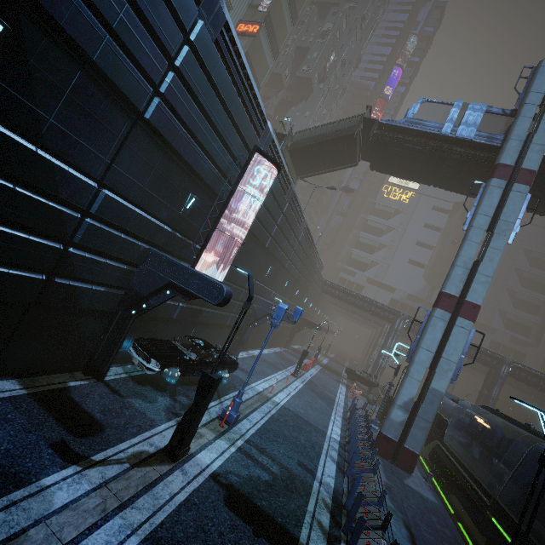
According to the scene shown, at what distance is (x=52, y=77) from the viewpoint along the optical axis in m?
5.98

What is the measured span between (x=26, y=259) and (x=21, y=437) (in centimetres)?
409

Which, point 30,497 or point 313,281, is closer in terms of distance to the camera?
point 30,497

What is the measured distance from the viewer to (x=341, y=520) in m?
8.52

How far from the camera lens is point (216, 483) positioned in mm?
7555

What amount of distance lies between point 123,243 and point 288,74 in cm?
5602

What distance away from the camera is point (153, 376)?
1173 cm

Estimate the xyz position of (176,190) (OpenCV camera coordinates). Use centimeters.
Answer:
(-363, -311, 1032)

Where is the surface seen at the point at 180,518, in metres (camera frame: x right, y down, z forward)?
(-2.05, 5.44, 6.04)

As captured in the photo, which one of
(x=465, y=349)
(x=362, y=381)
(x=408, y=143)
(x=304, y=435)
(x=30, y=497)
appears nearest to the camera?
(x=30, y=497)

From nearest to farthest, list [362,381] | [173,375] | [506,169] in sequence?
[173,375], [506,169], [362,381]

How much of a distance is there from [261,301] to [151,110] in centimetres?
1504

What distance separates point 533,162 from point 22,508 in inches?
1020

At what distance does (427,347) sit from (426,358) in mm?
584

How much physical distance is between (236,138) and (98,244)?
23.4 ft

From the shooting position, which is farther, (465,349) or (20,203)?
(465,349)

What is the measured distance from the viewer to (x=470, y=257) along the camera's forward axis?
53.9ft

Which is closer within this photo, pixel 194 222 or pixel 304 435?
pixel 194 222

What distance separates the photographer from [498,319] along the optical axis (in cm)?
7094

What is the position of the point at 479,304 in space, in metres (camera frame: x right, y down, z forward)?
(11.94, 1.84, 15.69)

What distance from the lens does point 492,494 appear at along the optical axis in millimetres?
10852

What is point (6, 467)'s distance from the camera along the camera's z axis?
534 centimetres

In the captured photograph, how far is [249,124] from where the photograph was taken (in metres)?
12.2
